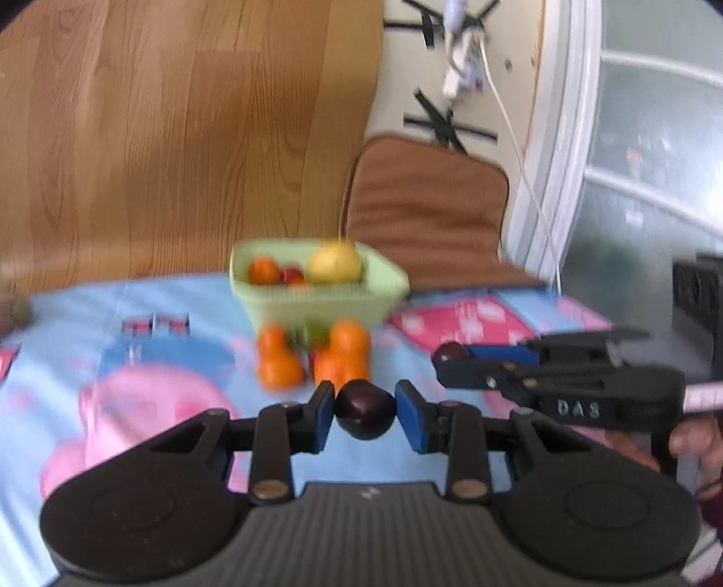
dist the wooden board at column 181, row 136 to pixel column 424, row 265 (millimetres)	419
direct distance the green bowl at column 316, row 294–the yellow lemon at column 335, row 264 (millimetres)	108
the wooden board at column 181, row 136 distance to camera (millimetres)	353
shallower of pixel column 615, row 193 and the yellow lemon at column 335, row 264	yellow lemon at column 335, row 264
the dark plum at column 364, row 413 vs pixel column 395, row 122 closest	dark plum at column 364, row 413
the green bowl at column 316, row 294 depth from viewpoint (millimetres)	281
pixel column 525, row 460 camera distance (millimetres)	72
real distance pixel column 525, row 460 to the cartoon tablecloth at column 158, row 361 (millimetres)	277
